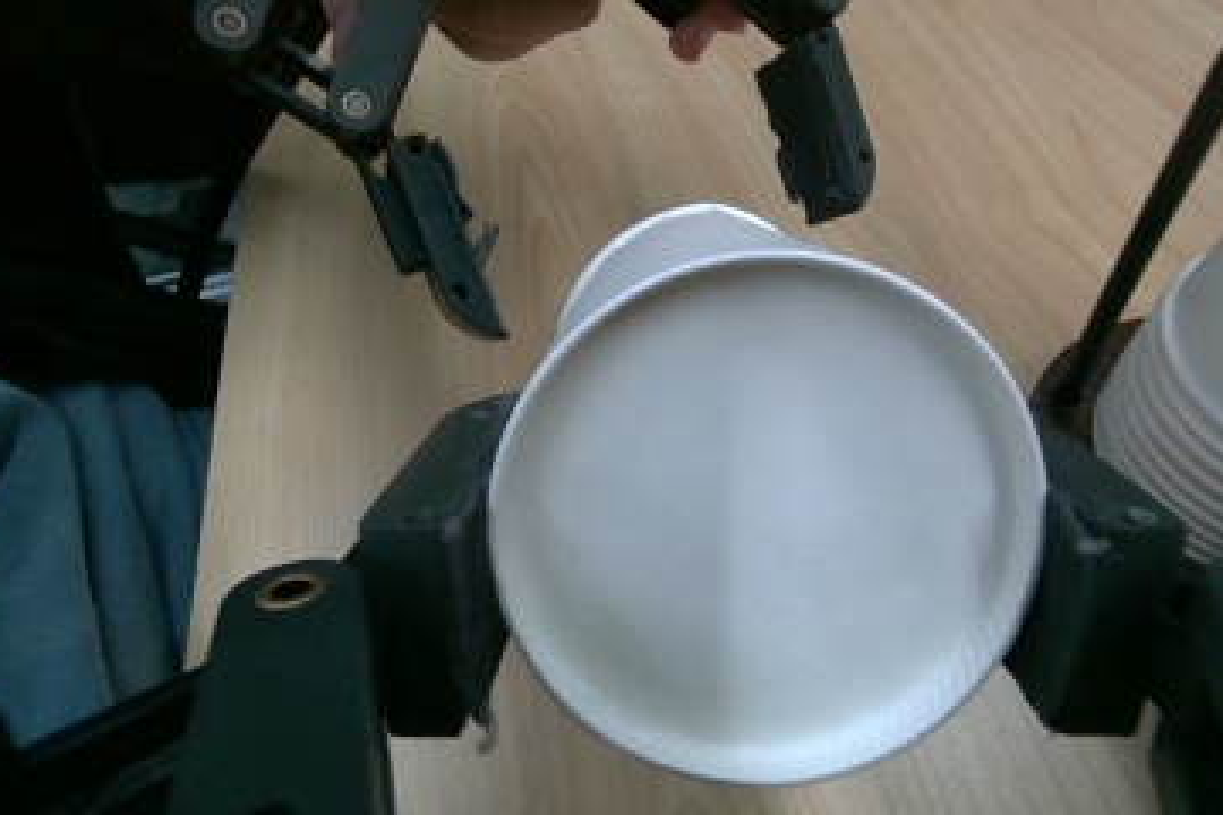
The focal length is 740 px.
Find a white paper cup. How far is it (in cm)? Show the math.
Location: (769, 480)
Edges: (515, 415), (1020, 617)
Size in pixels = √((1020 − 515)² + (617 − 415)²) = 544 px
True size ≈ 5.7 cm
Depth = focal length × true size / size in pixels = 740 × 5.7 / 544 = 7.8 cm
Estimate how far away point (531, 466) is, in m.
0.077
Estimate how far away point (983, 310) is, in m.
0.251
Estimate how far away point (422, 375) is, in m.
0.259
